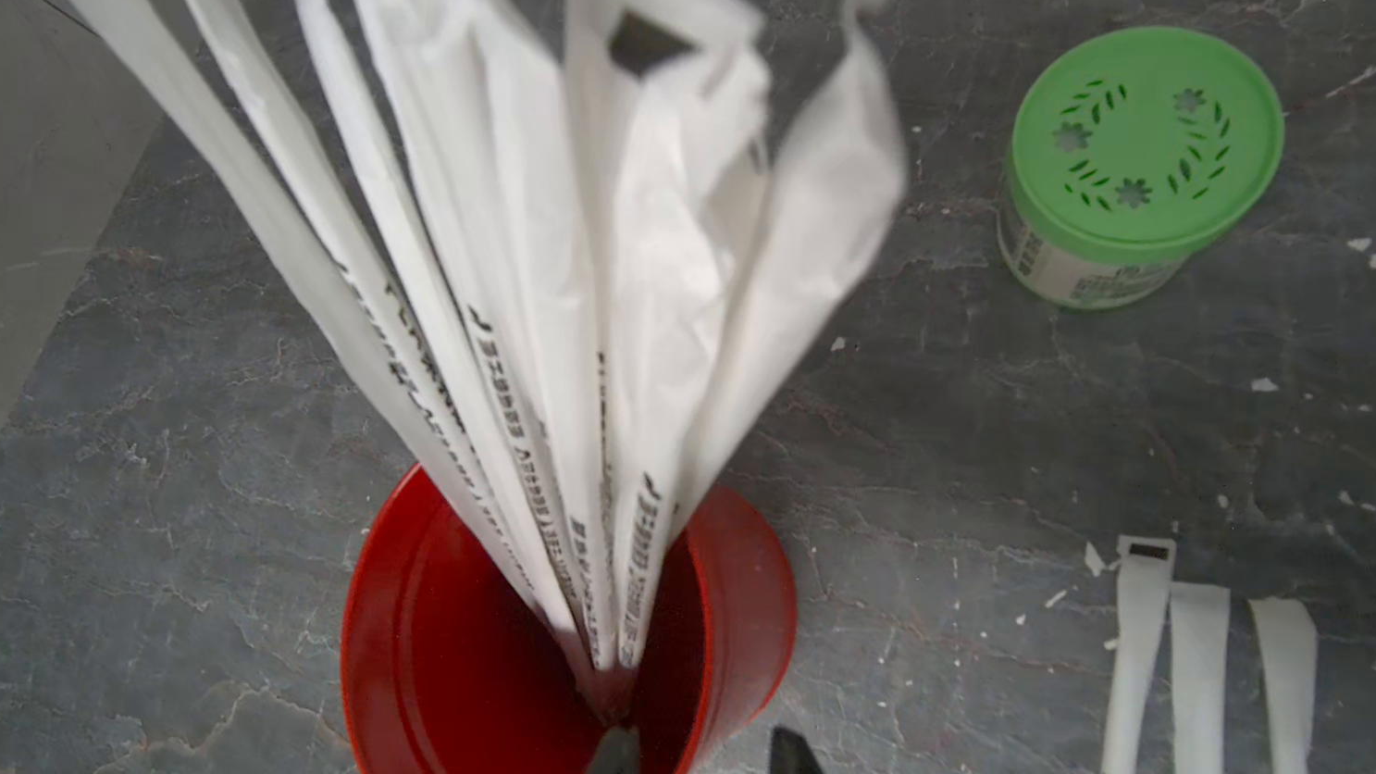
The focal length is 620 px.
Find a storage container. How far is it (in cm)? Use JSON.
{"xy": [430, 713], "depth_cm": 15.9}
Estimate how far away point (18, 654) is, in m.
0.345
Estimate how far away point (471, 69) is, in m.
0.056
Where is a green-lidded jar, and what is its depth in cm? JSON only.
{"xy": [1144, 138], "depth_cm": 18.3}
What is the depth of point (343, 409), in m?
0.314
